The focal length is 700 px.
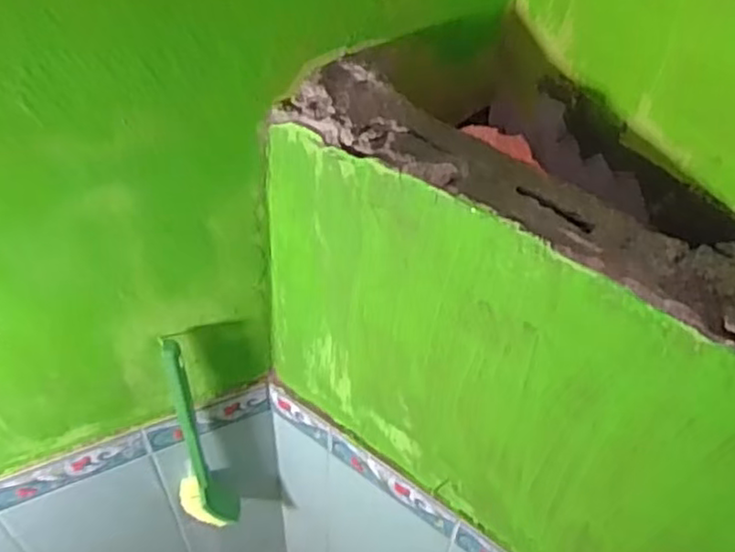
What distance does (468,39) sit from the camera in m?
0.68

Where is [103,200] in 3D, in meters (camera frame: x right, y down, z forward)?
(-0.241, -0.069, 0.643)

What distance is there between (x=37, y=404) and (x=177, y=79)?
444 mm

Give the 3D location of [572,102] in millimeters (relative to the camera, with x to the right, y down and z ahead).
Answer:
(191, -161, 654)

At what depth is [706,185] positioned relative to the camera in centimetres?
54.3

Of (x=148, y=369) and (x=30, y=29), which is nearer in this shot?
(x=30, y=29)

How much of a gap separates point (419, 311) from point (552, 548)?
1.059 feet

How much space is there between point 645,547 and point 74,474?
705mm

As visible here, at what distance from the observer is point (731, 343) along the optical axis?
0.47 meters

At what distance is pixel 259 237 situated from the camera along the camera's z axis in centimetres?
76.4

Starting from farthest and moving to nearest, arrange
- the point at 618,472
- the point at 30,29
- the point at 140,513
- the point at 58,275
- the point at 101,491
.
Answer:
the point at 140,513
the point at 101,491
the point at 58,275
the point at 618,472
the point at 30,29

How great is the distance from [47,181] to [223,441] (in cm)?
55.3

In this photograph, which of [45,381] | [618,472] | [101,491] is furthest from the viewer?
[101,491]

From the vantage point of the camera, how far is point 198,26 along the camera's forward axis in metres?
0.55

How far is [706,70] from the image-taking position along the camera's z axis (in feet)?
1.71

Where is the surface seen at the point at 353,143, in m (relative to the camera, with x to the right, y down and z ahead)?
(-0.012, -0.115, 0.609)

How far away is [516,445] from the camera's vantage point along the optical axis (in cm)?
70.1

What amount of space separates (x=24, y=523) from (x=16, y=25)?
0.76m

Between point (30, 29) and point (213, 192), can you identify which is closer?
point (30, 29)

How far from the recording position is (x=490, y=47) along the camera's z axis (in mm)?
699

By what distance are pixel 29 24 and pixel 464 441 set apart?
1.824 ft

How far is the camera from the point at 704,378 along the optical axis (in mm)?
493

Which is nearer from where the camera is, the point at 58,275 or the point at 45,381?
the point at 58,275
